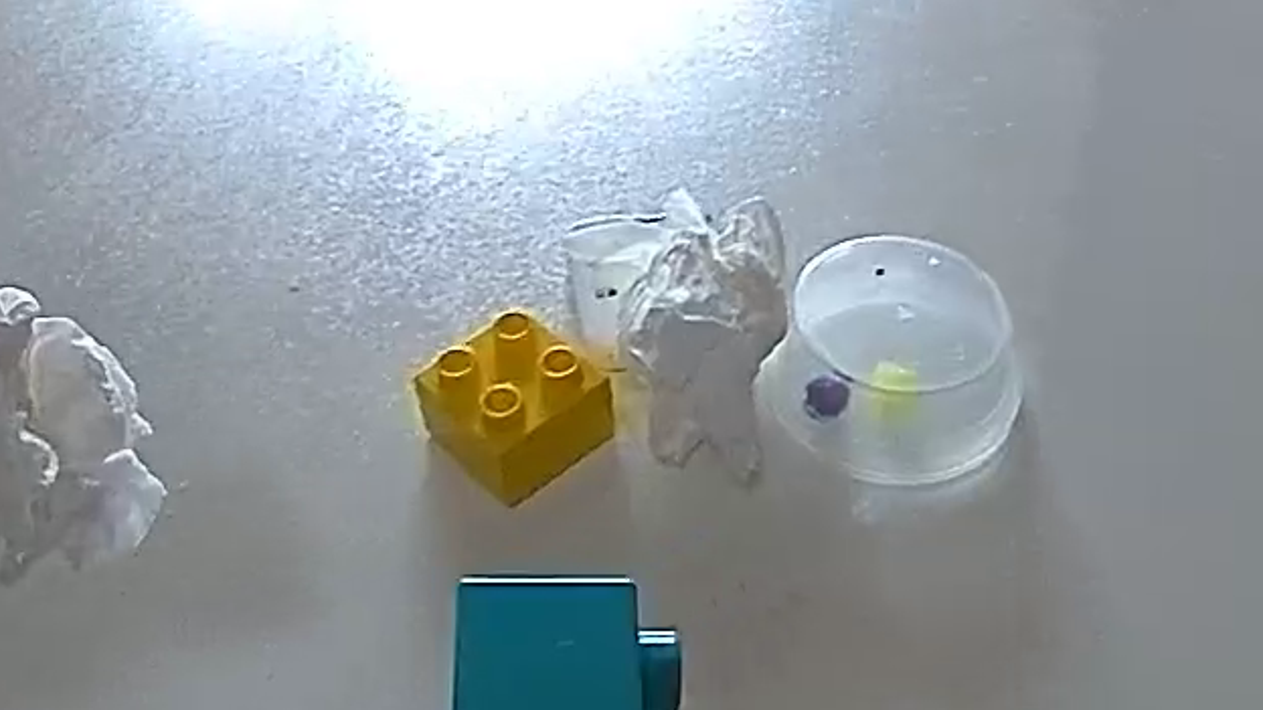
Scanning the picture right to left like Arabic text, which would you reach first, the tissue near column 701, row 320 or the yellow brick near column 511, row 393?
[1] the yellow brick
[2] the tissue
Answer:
[2] the tissue
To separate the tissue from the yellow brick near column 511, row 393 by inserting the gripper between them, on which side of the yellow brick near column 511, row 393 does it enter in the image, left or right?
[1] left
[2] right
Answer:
[2] right
